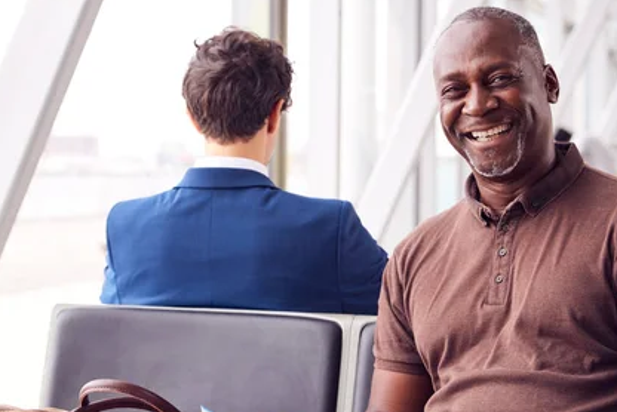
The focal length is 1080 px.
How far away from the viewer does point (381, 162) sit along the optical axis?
4672 mm

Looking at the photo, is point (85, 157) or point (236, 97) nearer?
point (236, 97)

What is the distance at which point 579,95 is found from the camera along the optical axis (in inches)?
703

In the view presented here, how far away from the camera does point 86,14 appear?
2.37 meters

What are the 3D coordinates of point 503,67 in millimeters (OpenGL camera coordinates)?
(370, 263, -2058)

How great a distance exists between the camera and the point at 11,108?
2358 millimetres

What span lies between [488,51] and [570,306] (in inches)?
21.1

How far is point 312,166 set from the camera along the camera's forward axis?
600 cm

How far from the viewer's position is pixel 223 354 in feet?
8.01

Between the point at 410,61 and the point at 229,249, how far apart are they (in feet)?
22.5

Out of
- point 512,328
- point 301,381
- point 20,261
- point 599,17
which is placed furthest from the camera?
point 599,17

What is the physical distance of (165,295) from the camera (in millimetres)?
2618

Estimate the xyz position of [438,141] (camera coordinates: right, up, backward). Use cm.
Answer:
(121, 60, -1007)

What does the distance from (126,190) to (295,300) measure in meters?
2.08

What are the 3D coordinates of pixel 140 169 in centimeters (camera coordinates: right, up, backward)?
(-71, 15, -460)

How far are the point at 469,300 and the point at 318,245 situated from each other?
0.59 m

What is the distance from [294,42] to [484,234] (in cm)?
392

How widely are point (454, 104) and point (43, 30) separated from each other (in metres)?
0.92

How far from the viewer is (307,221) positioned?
2.48 meters

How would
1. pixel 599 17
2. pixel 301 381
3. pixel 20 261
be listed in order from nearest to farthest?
pixel 301 381, pixel 20 261, pixel 599 17

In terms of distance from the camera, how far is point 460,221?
2.09 m

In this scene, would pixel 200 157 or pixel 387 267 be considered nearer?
pixel 387 267

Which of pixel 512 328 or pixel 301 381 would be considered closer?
pixel 512 328
